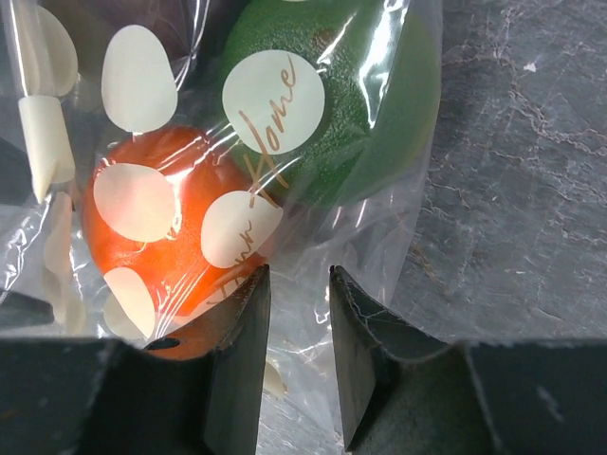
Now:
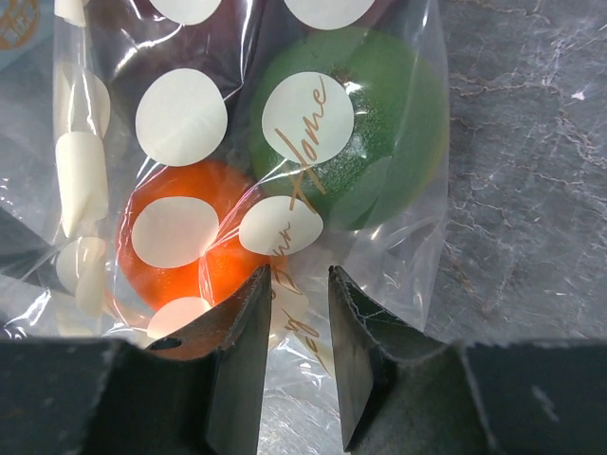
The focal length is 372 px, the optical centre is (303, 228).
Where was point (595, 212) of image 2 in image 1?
[550, 188]
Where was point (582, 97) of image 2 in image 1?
[534, 68]
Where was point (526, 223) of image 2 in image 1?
[484, 202]
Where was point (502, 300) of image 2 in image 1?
[463, 282]
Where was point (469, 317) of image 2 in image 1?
[433, 301]
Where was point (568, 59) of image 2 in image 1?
[518, 28]
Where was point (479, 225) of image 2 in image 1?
[437, 207]
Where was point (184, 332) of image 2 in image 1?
on the gripper
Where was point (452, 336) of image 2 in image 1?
[417, 321]
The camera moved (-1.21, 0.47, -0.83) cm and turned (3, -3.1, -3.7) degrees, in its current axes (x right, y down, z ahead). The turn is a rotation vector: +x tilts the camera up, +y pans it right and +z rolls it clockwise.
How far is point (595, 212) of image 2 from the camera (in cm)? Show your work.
In image 1: (550, 188)
Lens distortion: small
Corrected for the turn = (550, 188) rotated by (-3, 3.1, 3.7) degrees = (581, 224)
Disparity in x = 581 - 595 = -14 px
Pixels from centre = 581 - 303 = 278 px
Depth = (focal length · move right - pixels from centre · move ahead) / disparity = (372 · (-1.21) - 278 · (-0.83)) / (-14) = (-450.12 - (-230.74)) / (-14) = -219.38 / (-14) = 15.7 cm
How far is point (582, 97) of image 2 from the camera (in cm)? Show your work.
In image 1: (534, 68)
Lens distortion: small
Corrected for the turn = (534, 68) rotated by (-3, 3.1, 3.7) degrees = (567, 101)
Disparity in x = 567 - 582 = -15 px
Pixels from centre = 567 - 303 = 264 px
Depth = (focal length · move right - pixels from centre · move ahead) / disparity = (372 · (-1.21) - 264 · (-0.83)) / (-15) = (-450.12 - (-219.12)) / (-15) = -231 / (-15) = 15.4 cm
